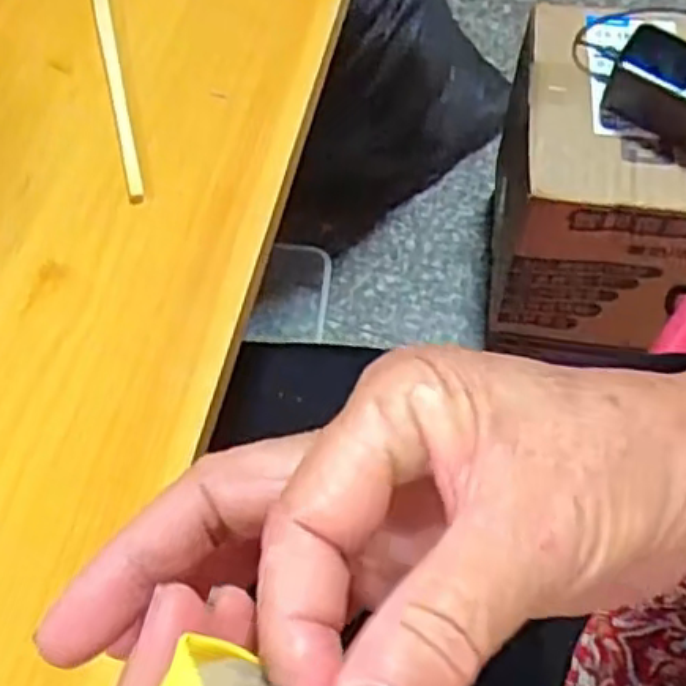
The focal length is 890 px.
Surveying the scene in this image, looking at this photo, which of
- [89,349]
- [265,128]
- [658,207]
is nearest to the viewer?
[89,349]

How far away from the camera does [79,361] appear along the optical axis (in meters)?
0.34

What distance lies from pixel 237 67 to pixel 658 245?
0.42m

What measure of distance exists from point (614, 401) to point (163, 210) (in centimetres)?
22.6

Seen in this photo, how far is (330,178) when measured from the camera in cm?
93.7

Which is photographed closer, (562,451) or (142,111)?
(562,451)

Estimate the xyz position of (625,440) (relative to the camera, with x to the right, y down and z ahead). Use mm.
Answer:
(60, 21, 185)

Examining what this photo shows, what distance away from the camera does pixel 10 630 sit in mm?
294

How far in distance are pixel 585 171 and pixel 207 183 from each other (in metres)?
0.39

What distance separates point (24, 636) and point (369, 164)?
2.361 ft

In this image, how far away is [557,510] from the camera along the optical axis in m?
0.17

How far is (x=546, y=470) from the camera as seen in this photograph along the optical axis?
179mm

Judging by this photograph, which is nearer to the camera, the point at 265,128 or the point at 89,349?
the point at 89,349

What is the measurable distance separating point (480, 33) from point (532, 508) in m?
1.06

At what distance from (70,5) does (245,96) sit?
0.316 ft

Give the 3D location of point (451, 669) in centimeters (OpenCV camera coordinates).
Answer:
(2.0, 6.0, 16.3)

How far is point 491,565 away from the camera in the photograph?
170 mm

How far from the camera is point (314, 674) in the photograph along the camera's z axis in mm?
168

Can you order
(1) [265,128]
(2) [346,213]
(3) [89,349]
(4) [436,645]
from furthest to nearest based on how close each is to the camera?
(2) [346,213]
(1) [265,128]
(3) [89,349]
(4) [436,645]

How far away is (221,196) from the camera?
14.39 inches

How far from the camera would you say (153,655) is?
0.603ft

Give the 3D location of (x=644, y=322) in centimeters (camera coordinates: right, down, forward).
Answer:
(28.5, -1.9, 82.2)

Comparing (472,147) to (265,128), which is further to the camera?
(472,147)
